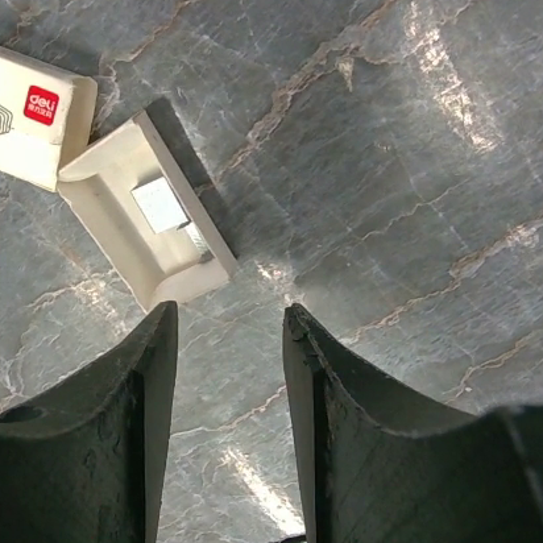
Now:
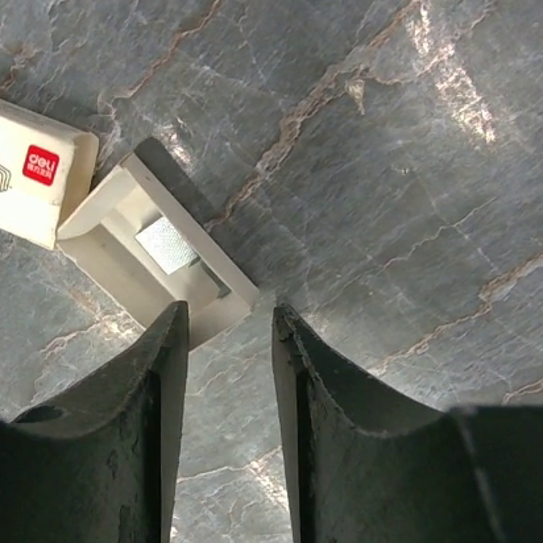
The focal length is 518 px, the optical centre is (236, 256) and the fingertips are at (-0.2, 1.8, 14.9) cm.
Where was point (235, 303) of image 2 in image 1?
[218, 268]
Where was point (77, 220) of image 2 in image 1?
[77, 167]
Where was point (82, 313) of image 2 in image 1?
[71, 269]
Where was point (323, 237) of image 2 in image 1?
[306, 208]
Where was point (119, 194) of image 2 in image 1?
[123, 149]
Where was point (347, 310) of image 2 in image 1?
[325, 279]
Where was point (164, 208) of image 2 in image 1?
[165, 168]
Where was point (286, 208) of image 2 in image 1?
[273, 178]
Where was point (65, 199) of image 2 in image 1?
[65, 140]
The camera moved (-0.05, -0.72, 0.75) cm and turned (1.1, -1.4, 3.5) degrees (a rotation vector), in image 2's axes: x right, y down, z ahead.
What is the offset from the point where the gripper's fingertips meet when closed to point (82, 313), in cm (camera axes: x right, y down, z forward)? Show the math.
In image 1: (71, 269)
Lens distortion: small
With the camera's turn undone = (71, 269) rotated by (-1.1, 1.4, -3.5) degrees = (86, 288)
Shift in y = 288 - 313 = -25 px
Pixels from centre = 288 - 256 = 32 px
Depth = (focal length * move down - pixels from centre * move ahead) / shift = (518 * (-0.72) - 32 * 0.75) / (-25) = (-372.96 - 24) / (-25) = -396.96 / (-25) = 15.9 cm
Right of the camera = (x - centre x) * depth / focal length = (82 - 236) * 15.9 / 518 = -4.7 cm
Down from the camera = (y - centre y) * depth / focal length = (313 - 256) * 15.9 / 518 = 1.7 cm
Offset = (right, down, depth) - fingertips = (-4.7, 1.7, 15.9) - (-0.2, 1.8, 14.9) = (-4.5, -0.1, 1.0) cm
Between the fingers? maybe
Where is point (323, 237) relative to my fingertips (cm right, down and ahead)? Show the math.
In image 1: (306, 208)
Lens distortion: small
With the camera's turn undone = (306, 208) rotated by (-1.1, 1.4, -3.5) degrees = (316, 213)
Shift in y = 213 - 237 = -24 px
Pixels from centre = 213 - 256 = -43 px
Depth = (focal length * move down - pixels from centre * move ahead) / shift = (518 * (-0.72) - (-43) * 0.75) / (-24) = (-372.96 - (-32.25)) / (-24) = -340.71 / (-24) = 14.2 cm
Right of the camera = (x - centre x) * depth / focal length = (323 - 236) * 14.2 / 518 = 2.4 cm
Down from the camera = (y - centre y) * depth / focal length = (237 - 256) * 14.2 / 518 = -0.5 cm
Offset = (right, down, depth) - fingertips = (2.4, -0.5, 14.2) - (-0.2, 1.8, 14.9) = (2.6, -2.3, -0.7) cm
Between the fingers? no
